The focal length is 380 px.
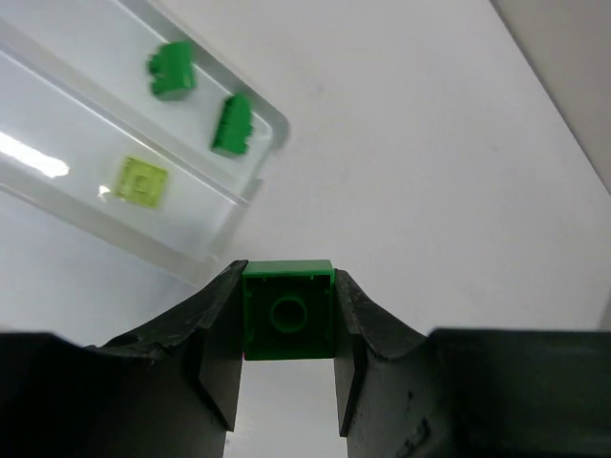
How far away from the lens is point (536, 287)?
0.628 meters

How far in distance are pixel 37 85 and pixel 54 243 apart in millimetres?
111

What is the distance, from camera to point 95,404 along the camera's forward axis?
0.046 meters

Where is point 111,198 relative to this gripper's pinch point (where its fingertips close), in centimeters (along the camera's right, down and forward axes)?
(-14.3, -4.2, 13.7)

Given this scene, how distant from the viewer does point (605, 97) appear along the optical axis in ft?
1.800

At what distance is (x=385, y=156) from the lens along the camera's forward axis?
16.80 inches

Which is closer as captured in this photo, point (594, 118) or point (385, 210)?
point (385, 210)

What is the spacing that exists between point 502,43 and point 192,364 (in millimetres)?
598

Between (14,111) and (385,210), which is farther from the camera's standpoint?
(385,210)

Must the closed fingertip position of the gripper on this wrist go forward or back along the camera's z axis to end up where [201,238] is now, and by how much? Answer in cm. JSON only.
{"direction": "forward", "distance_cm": 17.8}

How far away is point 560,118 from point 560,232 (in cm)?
19.3

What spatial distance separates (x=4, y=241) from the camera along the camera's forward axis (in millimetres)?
256

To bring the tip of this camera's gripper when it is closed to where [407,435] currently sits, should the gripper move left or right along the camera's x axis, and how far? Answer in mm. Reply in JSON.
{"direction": "right", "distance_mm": 20}

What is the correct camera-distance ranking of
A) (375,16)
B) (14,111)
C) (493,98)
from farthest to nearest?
(493,98)
(375,16)
(14,111)

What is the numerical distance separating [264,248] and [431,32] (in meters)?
0.326

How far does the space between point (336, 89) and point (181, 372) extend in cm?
36.4

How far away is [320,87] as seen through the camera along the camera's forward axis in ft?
1.226

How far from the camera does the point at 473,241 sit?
52.5 centimetres

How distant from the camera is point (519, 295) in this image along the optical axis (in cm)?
60.5

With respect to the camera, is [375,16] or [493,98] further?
[493,98]

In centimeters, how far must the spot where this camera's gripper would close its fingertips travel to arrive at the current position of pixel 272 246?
21.9

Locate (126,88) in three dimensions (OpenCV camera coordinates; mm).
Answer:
(-137, -110, 284)

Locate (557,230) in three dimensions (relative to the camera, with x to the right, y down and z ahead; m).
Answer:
(0.435, -0.004, 0.642)

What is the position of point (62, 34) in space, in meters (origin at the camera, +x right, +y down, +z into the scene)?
(-0.170, -0.139, 0.260)

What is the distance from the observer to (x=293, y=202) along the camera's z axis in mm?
374

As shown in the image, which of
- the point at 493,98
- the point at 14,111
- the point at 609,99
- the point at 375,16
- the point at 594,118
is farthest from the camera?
the point at 594,118

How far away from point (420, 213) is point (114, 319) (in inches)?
13.90
